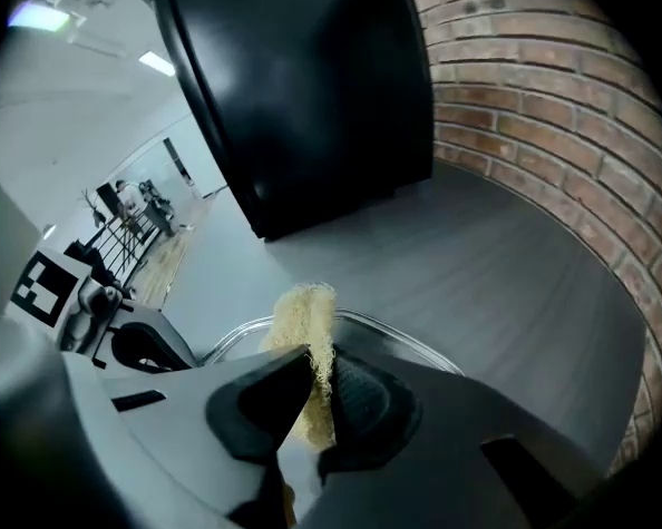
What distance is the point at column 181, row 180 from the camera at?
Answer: 278.5 centimeters.
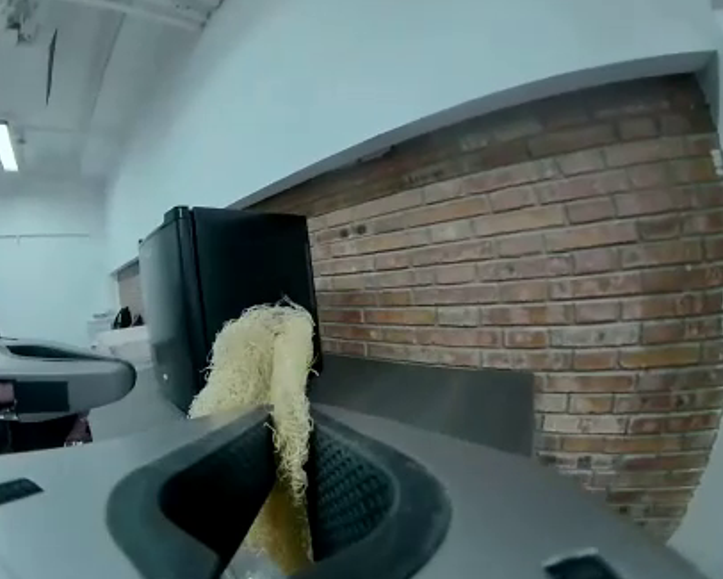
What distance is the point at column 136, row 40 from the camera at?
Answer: 106.3 centimeters.
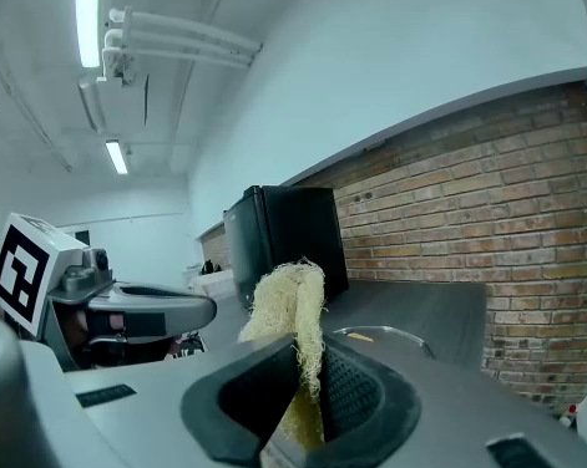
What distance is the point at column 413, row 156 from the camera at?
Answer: 69.4 centimeters.
